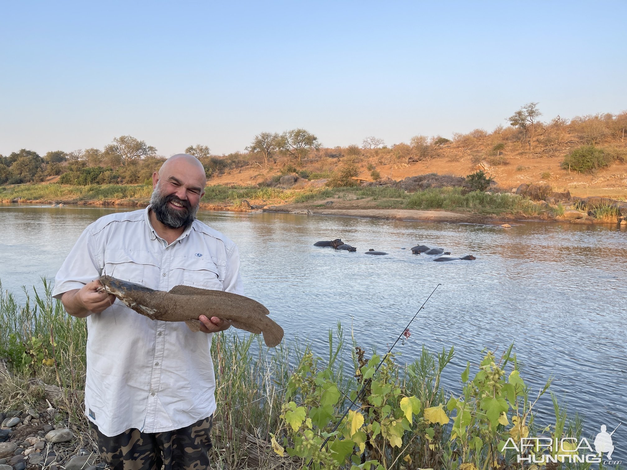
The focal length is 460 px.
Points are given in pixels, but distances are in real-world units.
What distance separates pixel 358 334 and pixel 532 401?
91.9 inches

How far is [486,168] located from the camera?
125 ft

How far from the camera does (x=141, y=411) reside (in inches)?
82.7

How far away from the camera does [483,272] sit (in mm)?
10469

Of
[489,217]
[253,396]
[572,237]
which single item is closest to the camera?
[253,396]

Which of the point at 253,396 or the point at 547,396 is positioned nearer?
the point at 253,396

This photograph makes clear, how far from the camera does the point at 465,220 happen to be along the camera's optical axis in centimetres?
2252

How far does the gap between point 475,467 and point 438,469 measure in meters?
0.70

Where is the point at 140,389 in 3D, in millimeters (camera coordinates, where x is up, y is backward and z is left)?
(-707, -2109, 792)

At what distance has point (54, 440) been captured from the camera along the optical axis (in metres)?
3.03

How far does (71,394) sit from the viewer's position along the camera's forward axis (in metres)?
3.66

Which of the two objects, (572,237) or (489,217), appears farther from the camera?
(489,217)

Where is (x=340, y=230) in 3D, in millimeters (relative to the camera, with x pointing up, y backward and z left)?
(187, -19109, -1113)

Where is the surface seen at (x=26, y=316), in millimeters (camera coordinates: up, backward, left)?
(-883, -4977, 3094)

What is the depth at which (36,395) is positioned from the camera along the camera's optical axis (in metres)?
3.61

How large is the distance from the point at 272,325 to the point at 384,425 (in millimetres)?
835

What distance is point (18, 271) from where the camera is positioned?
31.7 feet

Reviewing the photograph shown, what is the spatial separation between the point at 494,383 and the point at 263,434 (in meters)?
1.92

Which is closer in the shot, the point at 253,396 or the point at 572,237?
the point at 253,396

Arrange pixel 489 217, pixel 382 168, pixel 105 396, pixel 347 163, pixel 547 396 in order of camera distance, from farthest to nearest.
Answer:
pixel 382 168
pixel 347 163
pixel 489 217
pixel 547 396
pixel 105 396

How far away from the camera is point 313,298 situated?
8062 mm

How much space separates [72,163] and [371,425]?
70.5 m

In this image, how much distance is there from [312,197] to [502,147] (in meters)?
21.7
